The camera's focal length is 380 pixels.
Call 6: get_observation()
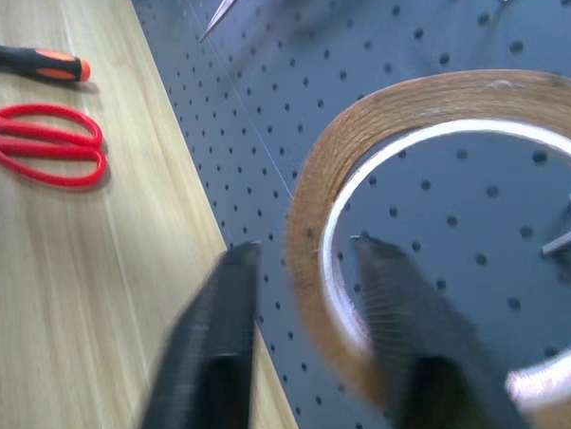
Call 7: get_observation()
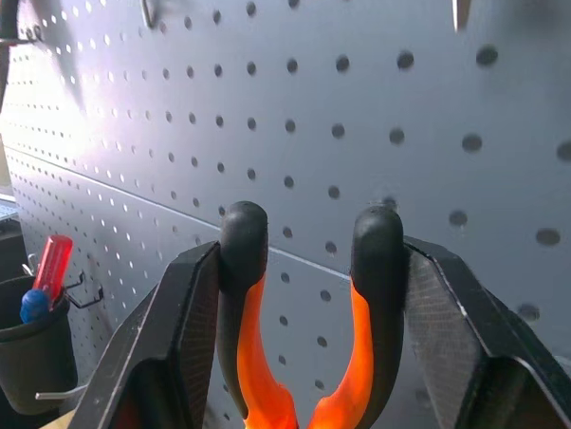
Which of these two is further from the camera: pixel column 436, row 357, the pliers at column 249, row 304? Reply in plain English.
The pliers at column 249, row 304 is further away.
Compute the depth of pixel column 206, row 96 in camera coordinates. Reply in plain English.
Estimated at 211 mm.
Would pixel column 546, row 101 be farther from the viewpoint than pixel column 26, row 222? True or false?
False.
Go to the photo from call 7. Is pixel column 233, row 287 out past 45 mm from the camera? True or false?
True.
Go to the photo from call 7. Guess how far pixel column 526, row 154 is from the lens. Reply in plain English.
I'd say 120 mm.
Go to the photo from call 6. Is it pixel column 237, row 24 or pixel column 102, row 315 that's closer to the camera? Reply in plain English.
That's pixel column 102, row 315.
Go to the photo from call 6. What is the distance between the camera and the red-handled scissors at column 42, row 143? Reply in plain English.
The camera is 280 mm from the red-handled scissors at column 42, row 143.
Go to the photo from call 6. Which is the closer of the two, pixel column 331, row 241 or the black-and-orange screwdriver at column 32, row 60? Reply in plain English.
It's pixel column 331, row 241.
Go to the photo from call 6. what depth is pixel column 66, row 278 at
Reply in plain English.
236 mm from the camera.
